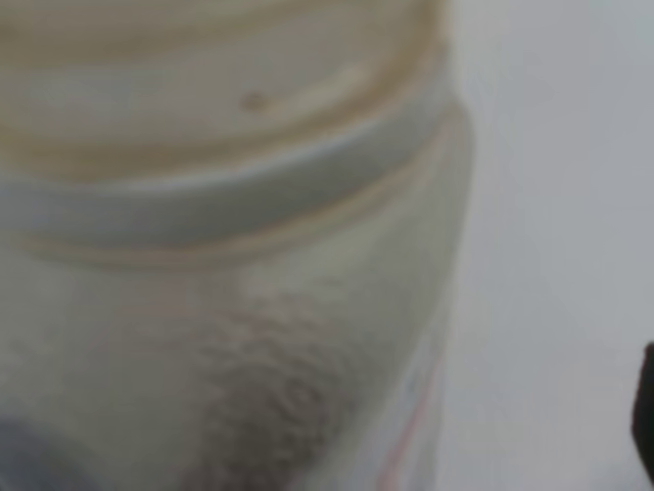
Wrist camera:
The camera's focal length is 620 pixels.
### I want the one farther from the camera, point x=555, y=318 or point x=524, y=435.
point x=555, y=318

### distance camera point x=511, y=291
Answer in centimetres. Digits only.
14.7

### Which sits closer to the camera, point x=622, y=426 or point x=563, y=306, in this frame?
point x=622, y=426

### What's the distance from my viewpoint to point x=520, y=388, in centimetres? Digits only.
12.7

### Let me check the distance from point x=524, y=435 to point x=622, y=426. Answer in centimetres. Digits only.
1.9

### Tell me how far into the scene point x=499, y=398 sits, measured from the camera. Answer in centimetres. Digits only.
12.5

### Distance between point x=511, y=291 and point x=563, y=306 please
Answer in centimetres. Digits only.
1.2

